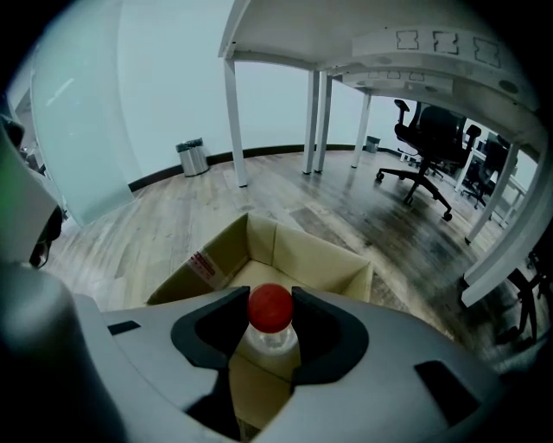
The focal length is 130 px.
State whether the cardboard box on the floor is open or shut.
Open at the top
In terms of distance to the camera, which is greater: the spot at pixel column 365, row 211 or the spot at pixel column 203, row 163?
The spot at pixel column 203, row 163.
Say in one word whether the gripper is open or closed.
Closed
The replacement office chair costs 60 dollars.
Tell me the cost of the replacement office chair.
The replacement office chair costs 60 dollars.
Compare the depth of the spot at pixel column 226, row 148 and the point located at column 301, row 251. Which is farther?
The spot at pixel column 226, row 148.
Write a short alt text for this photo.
A gripper holds a clear object with a red top above an open cardboard box on an office floor.
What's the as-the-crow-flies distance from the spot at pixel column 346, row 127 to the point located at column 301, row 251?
2245 millimetres.
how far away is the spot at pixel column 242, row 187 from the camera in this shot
786 millimetres.
